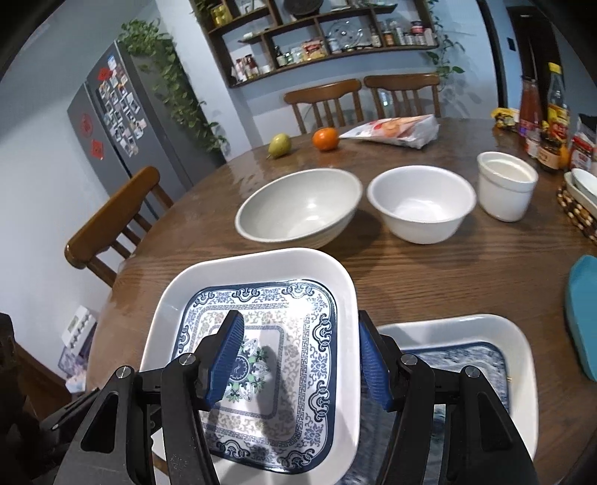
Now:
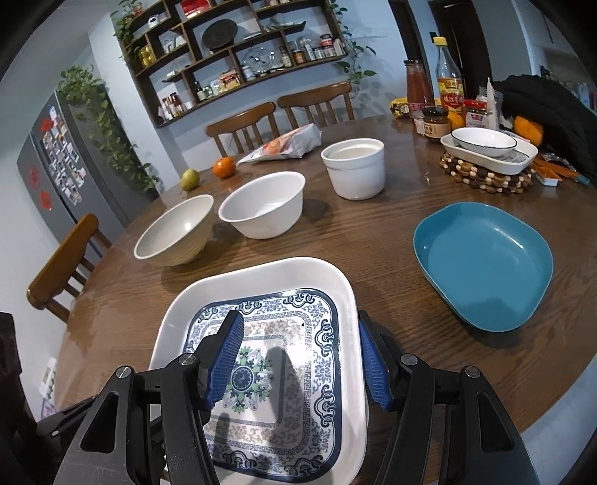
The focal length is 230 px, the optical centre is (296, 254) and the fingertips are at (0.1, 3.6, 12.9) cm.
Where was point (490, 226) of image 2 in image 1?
out of view
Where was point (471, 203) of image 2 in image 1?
[594, 259]
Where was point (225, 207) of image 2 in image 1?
[374, 192]
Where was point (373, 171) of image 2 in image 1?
[525, 197]
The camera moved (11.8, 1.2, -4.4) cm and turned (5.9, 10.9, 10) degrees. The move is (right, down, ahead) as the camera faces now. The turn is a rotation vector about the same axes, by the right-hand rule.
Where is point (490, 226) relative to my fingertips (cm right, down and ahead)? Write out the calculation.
Same point in image 1: out of view, so can't triangulate
Estimated depth ≈ 16.7 cm
Right of the camera ≈ 19.3 cm
Down from the camera ≈ -2.8 cm
Offset = (right, down, depth) − fingertips = (19.3, -2.8, 16.7) − (0.1, 3.6, 12.9) = (19.2, -6.4, 3.8) cm
Between the fingers? no
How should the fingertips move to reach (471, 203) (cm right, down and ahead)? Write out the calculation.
Same point in image 1: (594, 259)
Lens distortion: too large to triangulate
Estimated depth ≈ 17.9 cm
Right of the camera ≈ 17.6 cm
Down from the camera ≈ -5.2 cm
Offset = (right, down, depth) − fingertips = (17.6, -5.2, 17.9) − (0.1, 3.6, 12.9) = (17.5, -8.8, 5.0) cm
Between the fingers? no
